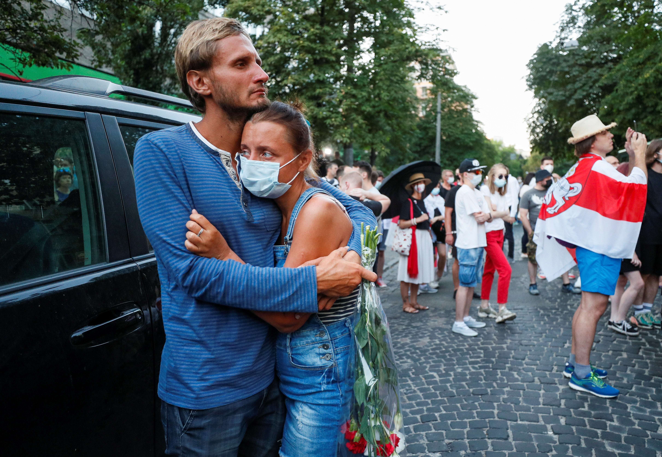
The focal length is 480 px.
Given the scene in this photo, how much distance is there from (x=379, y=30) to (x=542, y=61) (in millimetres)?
8295

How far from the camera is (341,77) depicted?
58.0ft

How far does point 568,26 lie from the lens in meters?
21.9

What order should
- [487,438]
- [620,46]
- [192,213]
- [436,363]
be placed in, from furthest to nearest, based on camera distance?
[620,46] > [436,363] > [487,438] > [192,213]

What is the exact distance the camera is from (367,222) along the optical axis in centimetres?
193

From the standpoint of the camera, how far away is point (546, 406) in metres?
3.80

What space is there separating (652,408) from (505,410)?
1116mm

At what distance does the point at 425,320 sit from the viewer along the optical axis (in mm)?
6512

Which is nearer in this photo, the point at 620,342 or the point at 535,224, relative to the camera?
the point at 620,342

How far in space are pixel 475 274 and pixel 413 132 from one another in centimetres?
1840

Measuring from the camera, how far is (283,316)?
58.6 inches

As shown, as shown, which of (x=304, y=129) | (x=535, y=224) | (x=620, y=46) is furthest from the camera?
(x=620, y=46)

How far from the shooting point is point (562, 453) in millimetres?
3111

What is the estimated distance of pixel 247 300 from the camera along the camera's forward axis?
1406 mm

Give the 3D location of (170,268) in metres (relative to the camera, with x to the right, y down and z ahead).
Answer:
(-0.47, 0.12, 1.41)

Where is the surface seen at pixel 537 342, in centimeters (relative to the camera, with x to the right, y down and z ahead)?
(231, 128, 537)

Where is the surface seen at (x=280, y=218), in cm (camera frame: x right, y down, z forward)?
(-18, -4, 171)

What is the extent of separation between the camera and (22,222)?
1.64m

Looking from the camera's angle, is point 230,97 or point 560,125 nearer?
point 230,97

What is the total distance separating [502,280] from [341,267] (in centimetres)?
507

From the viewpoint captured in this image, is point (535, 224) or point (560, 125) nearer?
point (535, 224)

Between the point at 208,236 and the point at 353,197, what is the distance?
437 cm

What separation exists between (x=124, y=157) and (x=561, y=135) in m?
25.6
